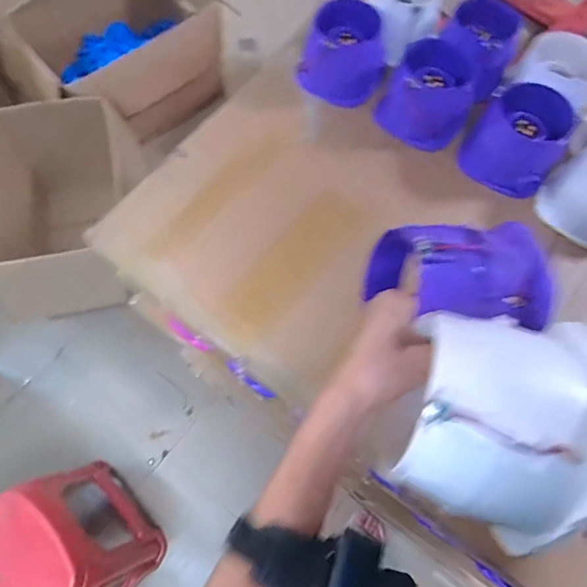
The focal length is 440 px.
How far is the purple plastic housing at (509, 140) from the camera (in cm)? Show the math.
Edge pixels: (553, 89), (487, 187)
Real span: about 17.8 cm
Span in the image = sqrt((553 - 487)^2 + (187 - 89)^2) = 118 px
Distance from the camera = focal length * real span / span in the image = 440 * 17.8 / 118 = 66.4 cm
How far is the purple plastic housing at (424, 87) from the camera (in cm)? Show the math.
Edge pixels: (457, 47), (403, 141)
Real span: about 17.5 cm
Span in the image = sqrt((457 - 403)^2 + (141 - 47)^2) = 108 px
Distance from the camera = focal length * real span / span in the image = 440 * 17.5 / 108 = 71.3 cm
